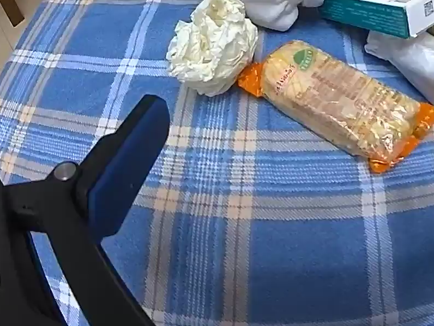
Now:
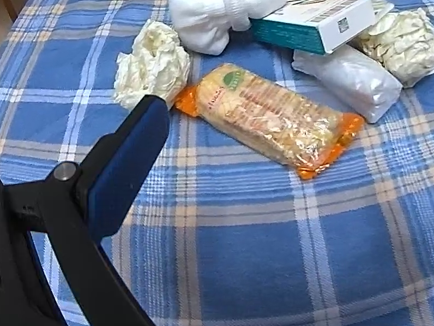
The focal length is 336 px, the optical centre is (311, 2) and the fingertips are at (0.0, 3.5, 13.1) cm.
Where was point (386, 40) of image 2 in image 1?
out of view
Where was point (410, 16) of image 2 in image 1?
out of view
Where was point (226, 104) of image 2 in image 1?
[296, 85]
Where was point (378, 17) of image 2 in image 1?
out of view
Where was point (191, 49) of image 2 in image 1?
[256, 22]
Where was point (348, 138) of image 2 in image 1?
[423, 130]
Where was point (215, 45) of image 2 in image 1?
[283, 20]
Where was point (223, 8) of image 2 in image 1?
out of view
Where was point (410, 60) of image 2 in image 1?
out of view
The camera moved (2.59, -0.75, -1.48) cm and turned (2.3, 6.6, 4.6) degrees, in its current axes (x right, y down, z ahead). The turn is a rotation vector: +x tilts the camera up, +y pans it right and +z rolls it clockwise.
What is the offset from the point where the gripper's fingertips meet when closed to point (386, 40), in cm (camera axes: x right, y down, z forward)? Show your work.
In image 1: out of view, so can't triangulate
Depth by eye ~ 21.6 cm
Right of the camera ~ 5.0 cm
Down from the camera ~ 2.4 cm
Offset = (right, down, depth) - fingertips = (5.0, 2.4, 21.6) - (0.0, 3.5, 13.1) = (5.0, -1.1, 8.5) cm
Between the fingers? no
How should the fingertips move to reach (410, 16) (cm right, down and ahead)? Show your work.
In image 1: out of view, so can't triangulate
Depth by eye ~ 21.0 cm
Right of the camera ~ 6.4 cm
Down from the camera ~ 0.9 cm
Offset = (right, down, depth) - fingertips = (6.4, 0.9, 21.0) - (0.0, 3.5, 13.1) = (6.4, -2.6, 7.9) cm
Between the fingers? no
